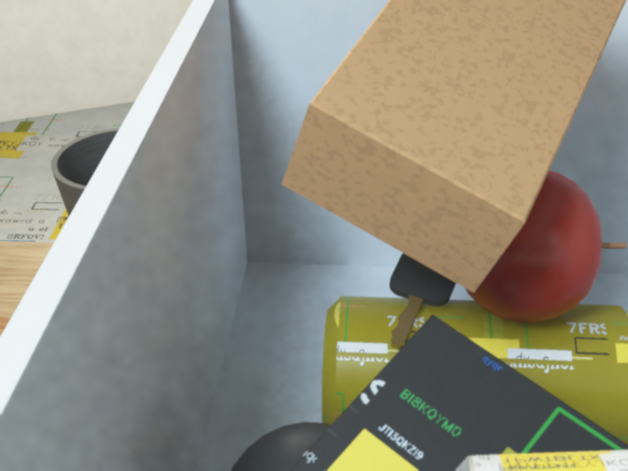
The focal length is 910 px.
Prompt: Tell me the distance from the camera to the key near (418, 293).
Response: Its depth is about 382 mm.

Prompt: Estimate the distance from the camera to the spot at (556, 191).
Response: That's 343 mm.

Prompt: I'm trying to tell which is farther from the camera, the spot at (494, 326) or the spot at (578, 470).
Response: The spot at (494, 326) is deeper.

